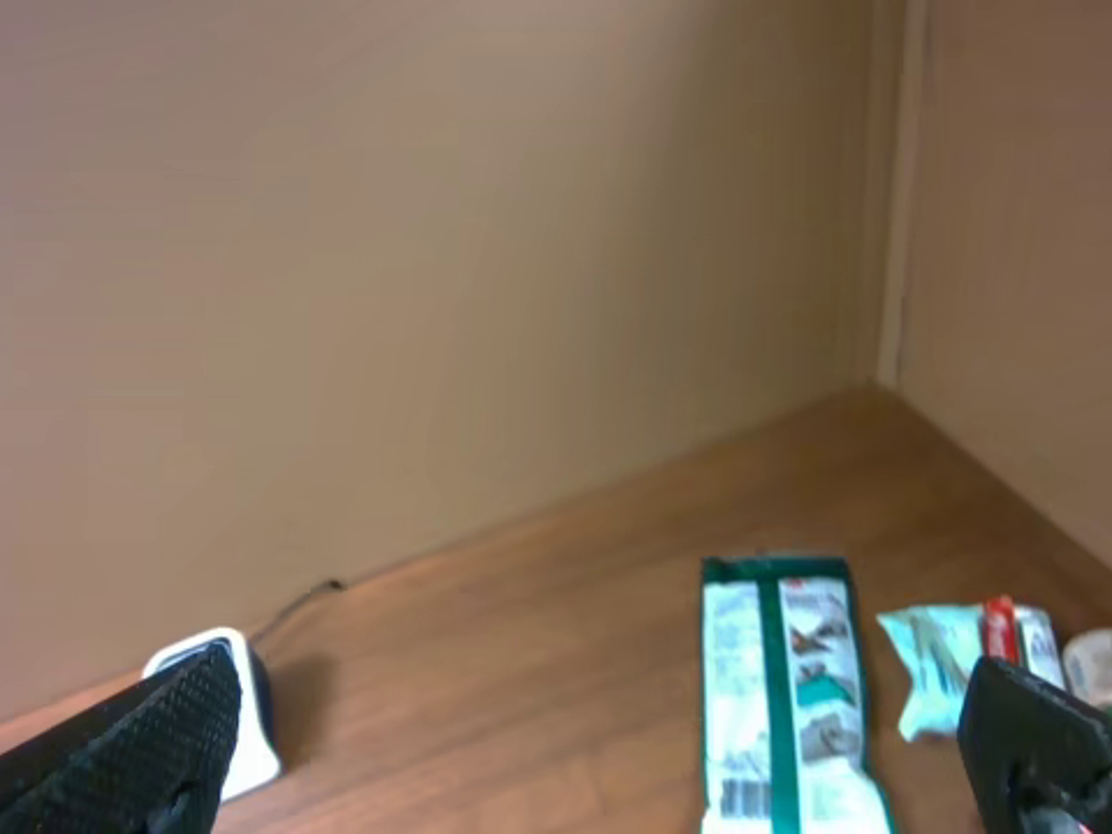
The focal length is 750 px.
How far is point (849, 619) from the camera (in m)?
0.664
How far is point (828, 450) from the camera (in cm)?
85.1
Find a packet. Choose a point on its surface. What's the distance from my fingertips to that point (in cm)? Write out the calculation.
Where the fingertips would meet: pixel (598, 690), depth ≈ 9.5 cm
Packet: pixel (788, 786), depth ≈ 55.2 cm
Forward = object depth - fingertip depth = 55.2 - 9.5 = 45.7 cm
Right of the fingertips ≈ 13.9 cm
Down from the fingertips ≈ 24.0 cm
Total distance = √(forward² + right² + down²) = √(45.7² + 13.9² + 24.0²) = 53.5 cm
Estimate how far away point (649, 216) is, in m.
0.706
